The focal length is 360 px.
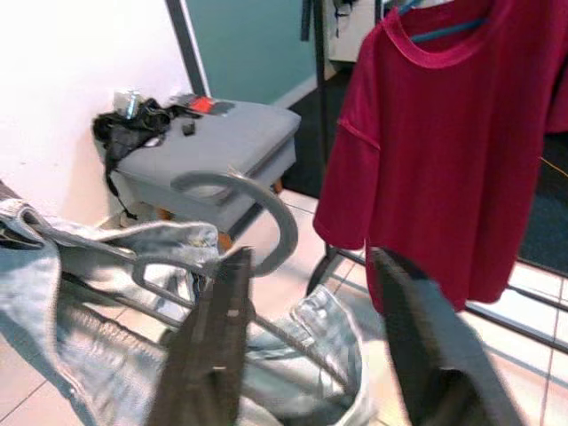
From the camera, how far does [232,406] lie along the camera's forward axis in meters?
0.070

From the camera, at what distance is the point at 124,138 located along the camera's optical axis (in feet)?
3.539

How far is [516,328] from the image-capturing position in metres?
0.892

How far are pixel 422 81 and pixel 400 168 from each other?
133 mm

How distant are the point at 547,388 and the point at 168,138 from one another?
46.06 inches

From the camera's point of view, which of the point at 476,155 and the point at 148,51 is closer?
the point at 476,155

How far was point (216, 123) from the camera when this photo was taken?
115.9 cm

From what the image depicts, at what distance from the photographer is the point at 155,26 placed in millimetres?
1185

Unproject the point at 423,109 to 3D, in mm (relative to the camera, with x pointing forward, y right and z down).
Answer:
(500, 195, -138)

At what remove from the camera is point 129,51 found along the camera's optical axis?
113.9 cm

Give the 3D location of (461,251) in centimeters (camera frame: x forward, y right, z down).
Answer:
(61.1, 30.3, 7.3)

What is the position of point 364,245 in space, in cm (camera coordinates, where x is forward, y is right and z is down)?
(66.3, 14.9, 6.8)

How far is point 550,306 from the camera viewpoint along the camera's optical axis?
93.1cm

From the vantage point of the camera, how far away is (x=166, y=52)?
1.244m

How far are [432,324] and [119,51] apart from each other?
128.2cm

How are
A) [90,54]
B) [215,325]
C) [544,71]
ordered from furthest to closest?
[90,54], [544,71], [215,325]

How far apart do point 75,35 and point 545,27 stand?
1.107 metres

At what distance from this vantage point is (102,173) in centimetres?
119.5

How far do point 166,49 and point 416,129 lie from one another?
103.2 centimetres

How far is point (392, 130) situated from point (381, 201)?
12.4 centimetres

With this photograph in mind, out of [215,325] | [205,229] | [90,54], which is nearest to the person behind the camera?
[215,325]

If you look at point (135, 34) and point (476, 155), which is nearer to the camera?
point (476, 155)

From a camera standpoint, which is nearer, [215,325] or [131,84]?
[215,325]
